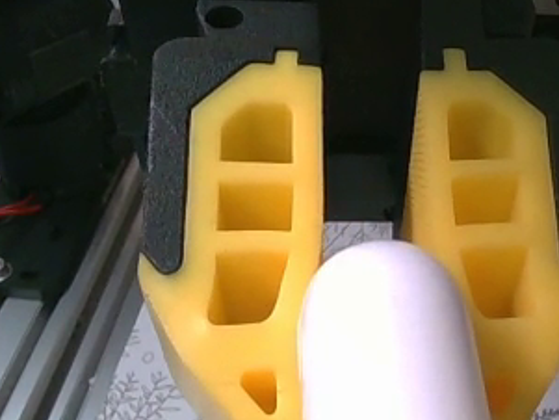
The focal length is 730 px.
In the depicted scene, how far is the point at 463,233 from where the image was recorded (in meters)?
0.104

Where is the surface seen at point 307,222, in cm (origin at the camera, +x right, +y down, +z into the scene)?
(0.4, 0.2, 10.6)

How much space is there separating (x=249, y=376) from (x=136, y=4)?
0.073 metres

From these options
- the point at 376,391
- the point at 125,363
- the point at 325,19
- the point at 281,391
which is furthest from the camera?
the point at 125,363

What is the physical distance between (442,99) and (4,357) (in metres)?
0.355

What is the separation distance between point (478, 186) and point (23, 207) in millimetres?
404

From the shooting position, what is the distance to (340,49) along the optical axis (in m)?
0.141

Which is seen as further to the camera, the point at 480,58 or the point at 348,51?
the point at 348,51

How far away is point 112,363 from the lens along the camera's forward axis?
40.1 cm

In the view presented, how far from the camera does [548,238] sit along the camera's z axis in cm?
10.3

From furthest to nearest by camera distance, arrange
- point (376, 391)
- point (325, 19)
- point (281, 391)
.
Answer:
point (325, 19), point (281, 391), point (376, 391)

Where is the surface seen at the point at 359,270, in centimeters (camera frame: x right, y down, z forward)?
(1.0, 0.7, 8.8)

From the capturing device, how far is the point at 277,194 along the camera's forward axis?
4.28 inches

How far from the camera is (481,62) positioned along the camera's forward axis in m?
0.115

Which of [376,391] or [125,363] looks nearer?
[376,391]

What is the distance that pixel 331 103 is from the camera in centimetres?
14.8

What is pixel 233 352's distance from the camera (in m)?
0.099

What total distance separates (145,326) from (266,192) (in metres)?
0.320

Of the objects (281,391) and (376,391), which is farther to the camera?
(281,391)

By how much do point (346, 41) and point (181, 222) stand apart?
55 millimetres

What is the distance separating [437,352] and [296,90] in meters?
0.050

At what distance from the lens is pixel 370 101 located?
0.148m

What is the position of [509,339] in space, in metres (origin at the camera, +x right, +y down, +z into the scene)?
(0.032, 0.018, 0.099)
